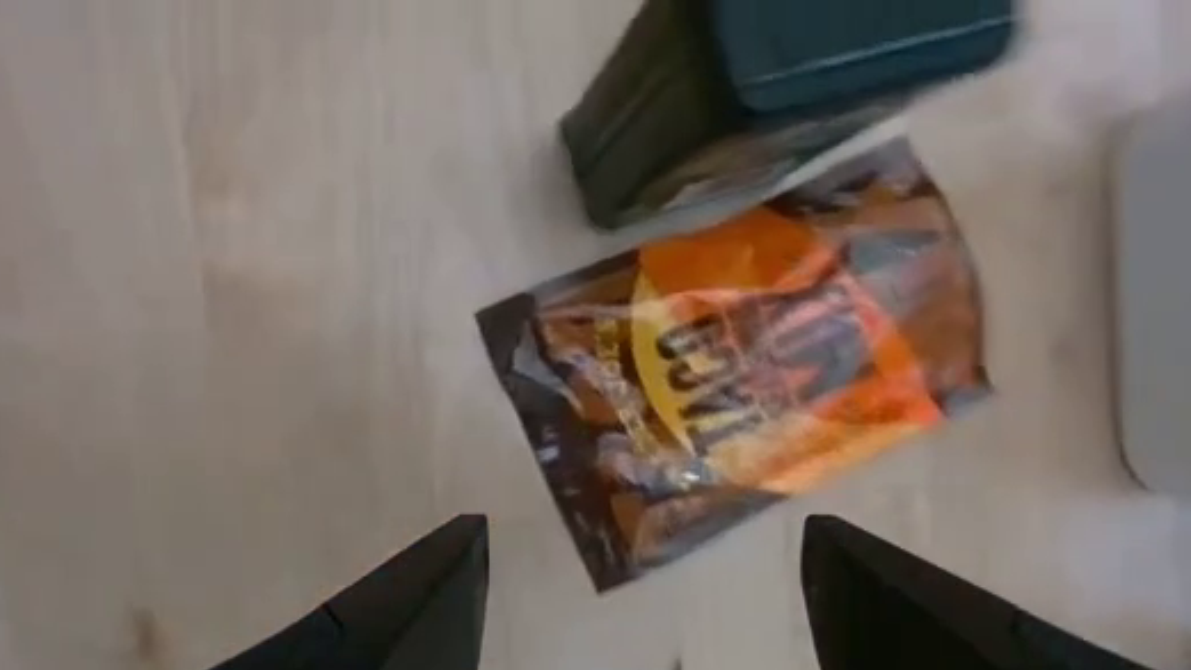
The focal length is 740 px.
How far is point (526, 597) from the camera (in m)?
0.187
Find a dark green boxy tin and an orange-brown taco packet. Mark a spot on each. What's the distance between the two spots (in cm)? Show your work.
Dark green boxy tin: at (741, 81), depth ≈ 10.9 cm
Orange-brown taco packet: at (741, 355), depth ≈ 19.0 cm
Gap across the image ≈ 3.9 cm
Depth gap = 19.0 − 10.9 = 8.1 cm
Straight-line distance = √(gap across the image² + depth gap²) = √(3.9² + 8.1²) = 9.0 cm
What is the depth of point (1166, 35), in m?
0.230
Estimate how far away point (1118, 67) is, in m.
0.226
